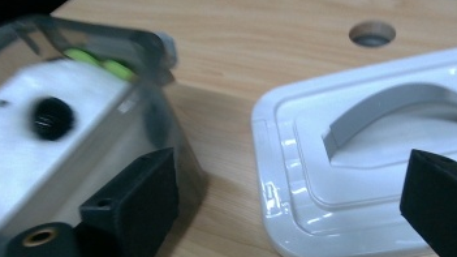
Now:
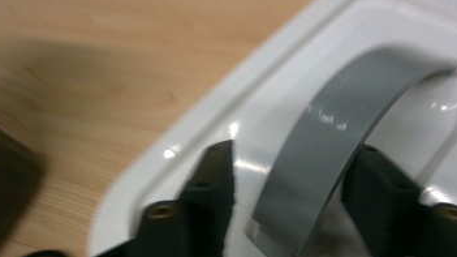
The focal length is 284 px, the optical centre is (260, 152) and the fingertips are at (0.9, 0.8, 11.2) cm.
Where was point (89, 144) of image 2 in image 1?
[234, 166]
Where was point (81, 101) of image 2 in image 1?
[223, 134]
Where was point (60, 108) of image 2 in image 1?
[208, 138]
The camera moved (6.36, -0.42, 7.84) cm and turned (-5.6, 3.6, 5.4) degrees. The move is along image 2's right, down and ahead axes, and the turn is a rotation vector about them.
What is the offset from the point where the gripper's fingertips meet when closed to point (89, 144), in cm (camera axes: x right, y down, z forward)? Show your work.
Same point in image 1: (234, 166)
Lens distortion: small
With the camera's turn undone = (234, 166) rotated by (5.6, -3.6, -5.4) degrees = (216, 142)
Parallax in x = 216 - 89 = 127 px
Pixels from centre = 216 - 260 = -44 px
Depth = (focal length * move right - pixels from centre * move ahead) / parallax = (284 * 6.36 - (-44) * 7.84) / 127 = (1806.24 - (-344.96)) / 127 = 2151.2 / 127 = 16.9 cm
Right of the camera ~ -10.3 cm
Down from the camera ~ -0.5 cm
From the fingertips = (right, down, depth) - fingertips = (-10.3, -0.5, 16.9) - (0.9, 0.8, 11.2) = (-11.2, -1.3, 5.7) cm
Between the fingers? no
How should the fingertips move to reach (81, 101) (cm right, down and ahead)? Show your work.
Same point in image 1: (223, 134)
Lens distortion: small
With the camera's turn undone = (223, 134) rotated by (5.6, -3.6, -5.4) degrees = (201, 110)
Parallax in x = 201 - 81 = 120 px
Pixels from centre = 201 - 260 = -59 px
Depth = (focal length * move right - pixels from centre * move ahead) / parallax = (284 * 6.36 - (-59) * 7.84) / 120 = (1806.24 - (-462.56)) / 120 = 2268.8 / 120 = 18.9 cm
Right of the camera ~ -12.1 cm
Down from the camera ~ -3.4 cm
From the fingertips = (right, down, depth) - fingertips = (-12.1, -3.4, 18.9) - (0.9, 0.8, 11.2) = (-13.0, -4.2, 7.7) cm
Between the fingers? no
